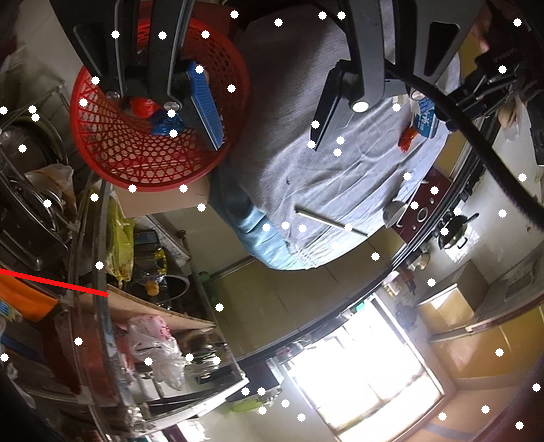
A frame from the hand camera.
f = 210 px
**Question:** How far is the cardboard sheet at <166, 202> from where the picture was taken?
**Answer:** The camera is 439 mm from the cardboard sheet at <166, 202>.

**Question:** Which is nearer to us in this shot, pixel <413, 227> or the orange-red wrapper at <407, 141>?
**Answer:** The orange-red wrapper at <407, 141>, by the look of it.

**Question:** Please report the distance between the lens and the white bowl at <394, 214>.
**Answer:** Approximately 623 mm.

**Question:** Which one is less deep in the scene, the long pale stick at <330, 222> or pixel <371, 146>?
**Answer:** Closer: pixel <371, 146>

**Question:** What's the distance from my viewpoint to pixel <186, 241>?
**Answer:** Close to 1107 mm.

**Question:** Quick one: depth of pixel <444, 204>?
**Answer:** Roughly 762 mm from the viewpoint.

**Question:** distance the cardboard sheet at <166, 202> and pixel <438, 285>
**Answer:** Just about 2252 mm.

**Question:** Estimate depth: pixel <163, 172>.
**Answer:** It's roughly 294 mm from the lens.

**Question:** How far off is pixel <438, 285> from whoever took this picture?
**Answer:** Its depth is about 1397 mm.

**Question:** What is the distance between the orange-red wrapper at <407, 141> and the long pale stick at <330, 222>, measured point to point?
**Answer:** Somewhere around 283 mm.

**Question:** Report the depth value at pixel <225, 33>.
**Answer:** I'd say 273 mm.

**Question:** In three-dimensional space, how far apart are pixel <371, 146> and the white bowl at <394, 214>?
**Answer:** Roughly 364 mm in a straight line.

